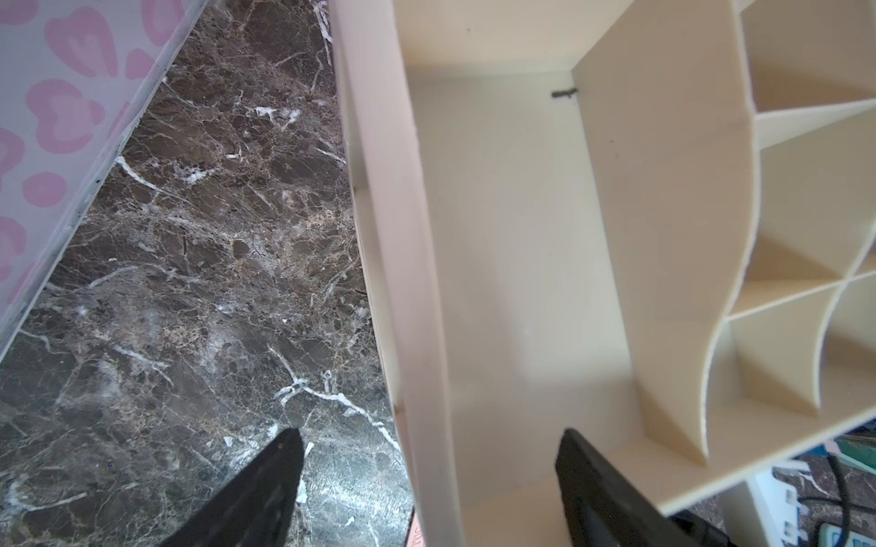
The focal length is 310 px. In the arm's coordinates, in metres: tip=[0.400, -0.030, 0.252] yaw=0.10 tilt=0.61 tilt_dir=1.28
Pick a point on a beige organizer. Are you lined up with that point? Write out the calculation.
Beige organizer: at (612, 283)
Where the gripper would land if lowered straight down: (370, 345)
Offset right in the picture: about 0.074 m
Offset up in the picture: about 0.048 m
Picture right, in the arm's axes = (cos(yaw), sin(yaw)) = (cos(0.10), sin(0.10)) = (0.995, 0.100)
Picture up, in the arm's axes = (-sin(yaw), cos(yaw)) = (-0.100, 0.995)
Move = offset right * picture right + offset up * picture up = 0.074 * (0.995, 0.100) + 0.048 * (-0.100, 0.995) = (0.069, 0.055) m
Goal = tip + move = (0.400, -0.030) + (0.069, 0.055) = (0.469, 0.025) m
Distance to move = sqrt(0.069^2 + 0.055^2) = 0.088 m
Lined up (within 0.02 m)? 0.088 >= 0.02, so no
